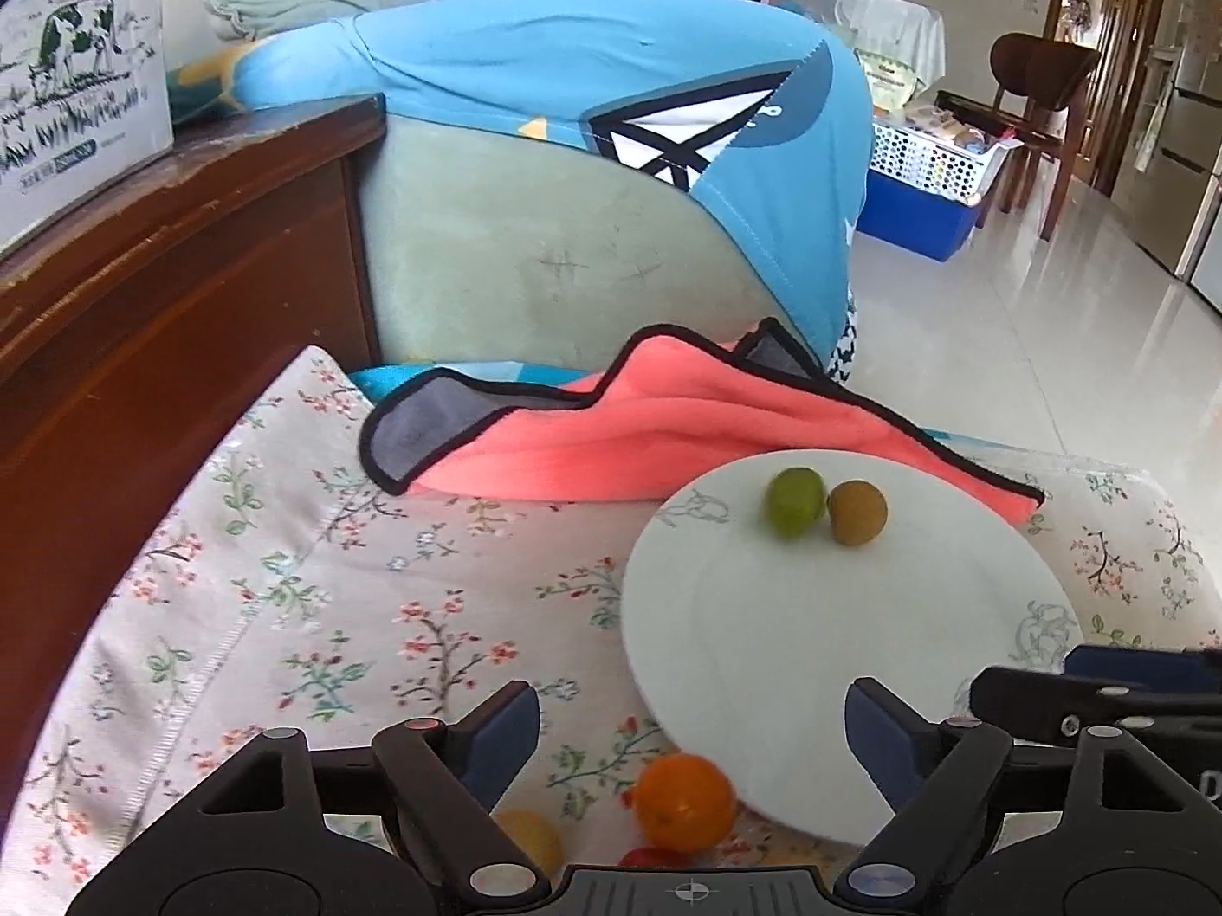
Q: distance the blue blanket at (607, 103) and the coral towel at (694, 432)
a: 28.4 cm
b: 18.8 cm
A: b: 18.8 cm
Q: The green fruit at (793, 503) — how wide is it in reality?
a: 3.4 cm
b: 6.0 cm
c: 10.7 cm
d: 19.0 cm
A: a: 3.4 cm
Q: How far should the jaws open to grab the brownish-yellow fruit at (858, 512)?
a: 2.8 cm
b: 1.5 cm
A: a: 2.8 cm
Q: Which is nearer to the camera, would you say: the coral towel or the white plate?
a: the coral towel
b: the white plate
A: b: the white plate
